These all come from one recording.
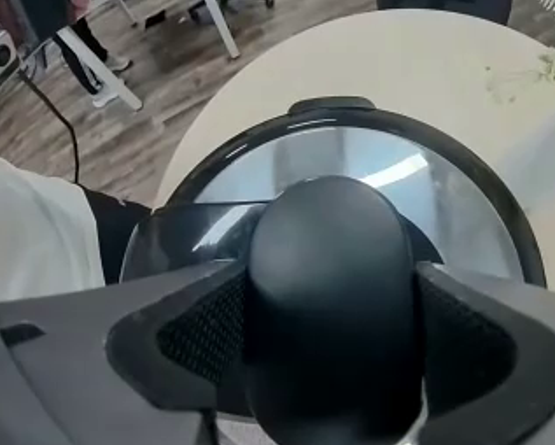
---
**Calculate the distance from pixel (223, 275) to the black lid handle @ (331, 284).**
Best guess: 42 millimeters.

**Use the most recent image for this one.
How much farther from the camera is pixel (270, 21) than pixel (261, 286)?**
That's about 1347 millimeters.

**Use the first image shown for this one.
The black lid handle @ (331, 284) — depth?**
Roughly 101 millimeters from the viewpoint.

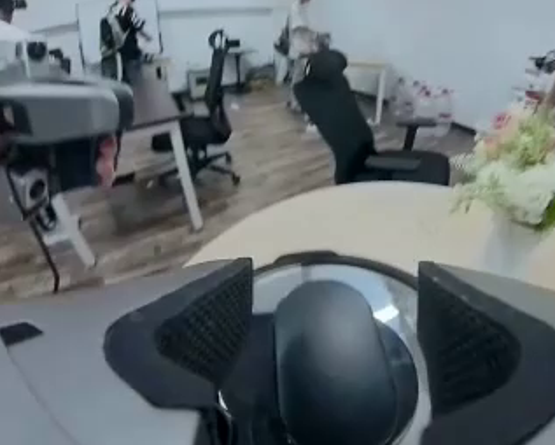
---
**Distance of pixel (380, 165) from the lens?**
1008 millimeters from the camera.

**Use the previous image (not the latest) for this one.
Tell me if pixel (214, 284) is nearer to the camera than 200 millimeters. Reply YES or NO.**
YES.

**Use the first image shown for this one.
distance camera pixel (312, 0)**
Around 1416 millimeters.

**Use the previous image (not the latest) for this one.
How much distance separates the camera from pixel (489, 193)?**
About 117 millimeters.

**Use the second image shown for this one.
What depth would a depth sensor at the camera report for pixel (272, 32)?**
The camera is 4094 millimeters from pixel (272, 32).

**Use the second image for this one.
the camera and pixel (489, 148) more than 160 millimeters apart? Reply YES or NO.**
YES.

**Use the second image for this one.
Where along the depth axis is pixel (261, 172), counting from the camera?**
Roughly 2263 millimeters.

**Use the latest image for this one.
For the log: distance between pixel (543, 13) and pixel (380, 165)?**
About 2476 millimeters, straight-line.

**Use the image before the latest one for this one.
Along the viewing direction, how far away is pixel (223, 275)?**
109 millimeters.

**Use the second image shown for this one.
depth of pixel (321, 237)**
601 millimeters from the camera.

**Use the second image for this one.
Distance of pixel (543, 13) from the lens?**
Estimated at 1084 millimeters.

